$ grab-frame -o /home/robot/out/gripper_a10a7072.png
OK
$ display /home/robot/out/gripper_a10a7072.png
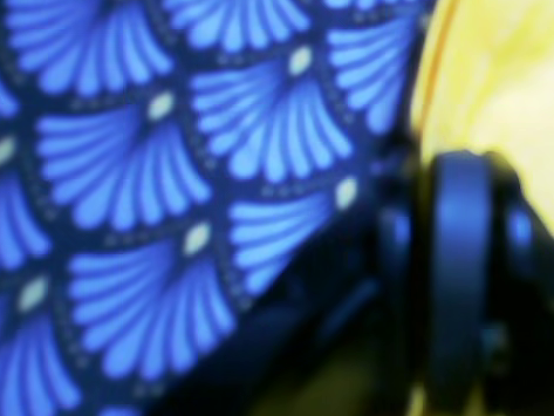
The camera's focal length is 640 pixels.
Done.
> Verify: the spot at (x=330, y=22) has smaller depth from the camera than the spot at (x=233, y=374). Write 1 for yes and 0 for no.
0
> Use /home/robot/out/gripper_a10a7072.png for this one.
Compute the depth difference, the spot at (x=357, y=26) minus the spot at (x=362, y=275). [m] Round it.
by 0.03 m
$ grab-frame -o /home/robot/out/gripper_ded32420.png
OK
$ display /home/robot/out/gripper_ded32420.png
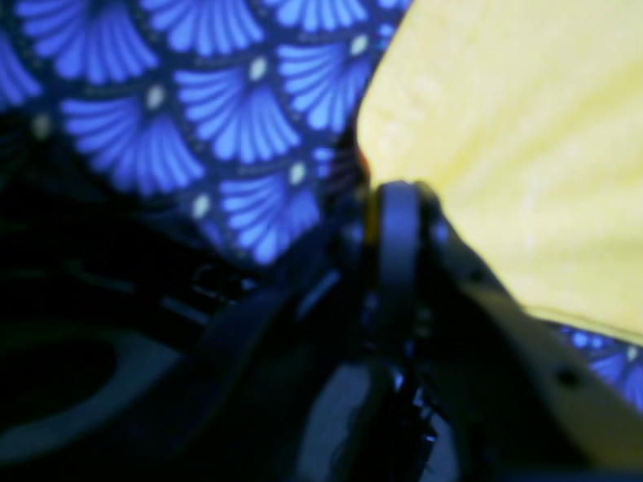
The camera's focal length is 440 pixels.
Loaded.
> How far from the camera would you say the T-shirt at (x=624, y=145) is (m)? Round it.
Roughly 0.12 m.
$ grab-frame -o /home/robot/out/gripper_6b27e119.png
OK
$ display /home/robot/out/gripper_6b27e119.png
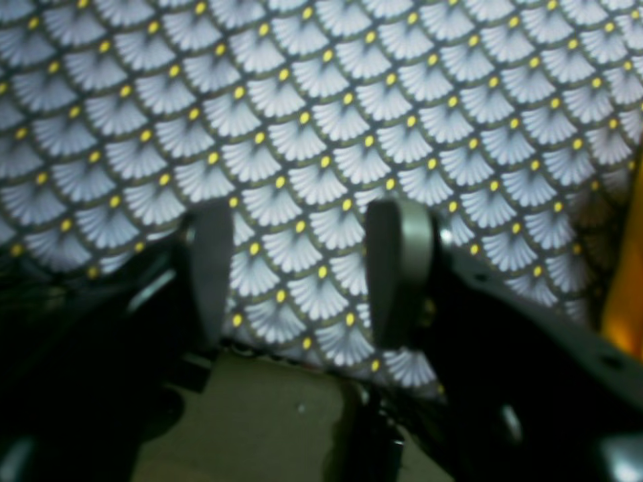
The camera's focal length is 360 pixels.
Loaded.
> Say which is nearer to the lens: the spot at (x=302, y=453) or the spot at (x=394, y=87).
The spot at (x=394, y=87), by the look of it.
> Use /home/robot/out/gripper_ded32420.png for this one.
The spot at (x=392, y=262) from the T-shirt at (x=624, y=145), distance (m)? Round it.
My estimate is 0.08 m.
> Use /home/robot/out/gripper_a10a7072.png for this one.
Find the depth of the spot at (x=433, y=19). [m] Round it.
About 0.12 m.
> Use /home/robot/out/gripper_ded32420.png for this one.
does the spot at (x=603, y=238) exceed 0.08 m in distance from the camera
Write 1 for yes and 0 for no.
1
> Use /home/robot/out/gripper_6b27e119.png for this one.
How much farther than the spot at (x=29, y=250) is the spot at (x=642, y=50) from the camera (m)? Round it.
Close to 0.06 m.
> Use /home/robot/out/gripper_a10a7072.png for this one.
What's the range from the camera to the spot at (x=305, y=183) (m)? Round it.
Estimated at 0.12 m.
